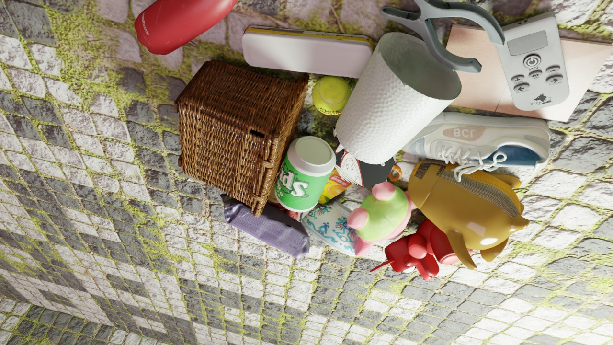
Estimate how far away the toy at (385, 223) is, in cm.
91.9
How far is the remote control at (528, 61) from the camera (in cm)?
61.5
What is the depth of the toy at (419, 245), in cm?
96.3
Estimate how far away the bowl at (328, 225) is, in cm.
96.6
